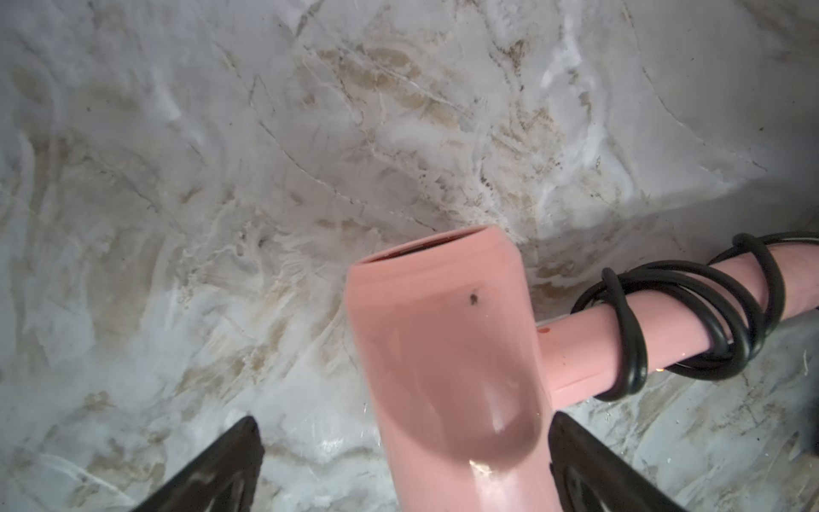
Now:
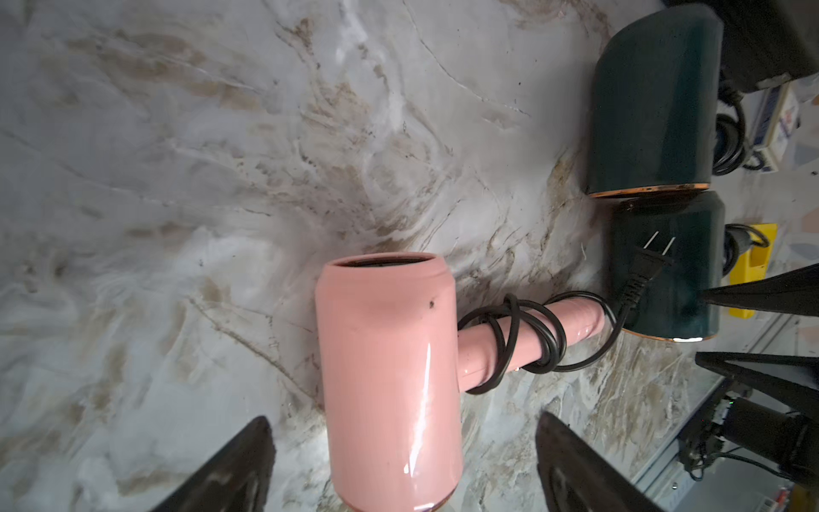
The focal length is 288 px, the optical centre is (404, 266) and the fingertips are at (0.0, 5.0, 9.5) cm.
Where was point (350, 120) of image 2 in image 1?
[540, 148]
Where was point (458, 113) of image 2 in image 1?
[668, 155]
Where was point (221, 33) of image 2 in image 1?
[439, 50]
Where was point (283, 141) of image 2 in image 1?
[467, 159]
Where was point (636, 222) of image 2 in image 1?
out of view
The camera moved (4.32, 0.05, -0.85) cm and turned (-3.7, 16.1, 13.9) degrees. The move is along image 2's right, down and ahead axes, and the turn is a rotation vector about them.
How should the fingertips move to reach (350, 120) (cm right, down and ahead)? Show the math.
Match in image 1: (540, 148)
Lens distortion: small
Without the rotation = (540, 148) rotated by (3.7, -16.1, -13.9) degrees = (422, 117)
Shift in x = 422 - 350 = 72 px
Pixels from centre = 422 - 404 = 18 px
Depth = (focal length * move right - pixels from centre * move ahead) / shift = (288 * 4.32 - 18 * (-0.85)) / 72 = (1244.16 - (-15.3)) / 72 = 1259.46 / 72 = 17.5 cm
Right of the camera ≈ -3.3 cm
Down from the camera ≈ -8.3 cm
From the fingertips = (right, down, depth) - fingertips = (-3.3, -8.3, 17.5) - (0.0, 5.0, 9.5) = (-3.3, -13.3, 8.0) cm
Between the fingers? no
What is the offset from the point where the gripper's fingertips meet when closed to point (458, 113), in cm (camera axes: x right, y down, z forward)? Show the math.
Match in image 1: (668, 155)
Lens distortion: small
Without the rotation = (668, 155) rotated by (3.7, -16.1, -13.9) degrees = (524, 111)
Shift in x = 524 - 458 = 66 px
Pixels from centre = 524 - 404 = 120 px
Depth = (focal length * move right - pixels from centre * move ahead) / shift = (288 * 4.32 - 120 * (-0.85)) / 66 = (1244.16 - (-102)) / 66 = 1346.16 / 66 = 20.4 cm
Right of the camera ≈ 3.8 cm
Down from the camera ≈ -10.1 cm
From the fingertips = (right, down, depth) - fingertips = (3.8, -10.1, 20.4) - (0.0, 5.0, 9.5) = (3.8, -15.1, 10.9) cm
Between the fingers? no
